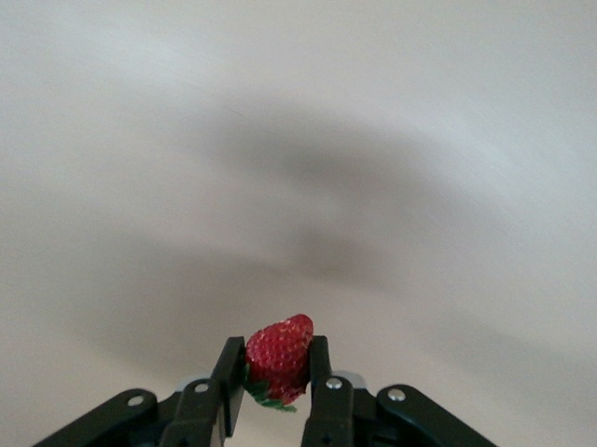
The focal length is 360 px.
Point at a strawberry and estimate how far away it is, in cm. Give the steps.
Pixel: (276, 356)
Edges: (273, 407), (281, 321)
Span in the image = √((281 − 273)² + (407 − 321)²) = 86 px
True span ≈ 3.4 cm
Distance from the camera = focal length × true span ÷ span in the image = 360 × 3.4 ÷ 86 = 14.2 cm
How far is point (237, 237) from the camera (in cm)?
28.1
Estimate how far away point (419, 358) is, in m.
0.26
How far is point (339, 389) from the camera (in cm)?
11.4
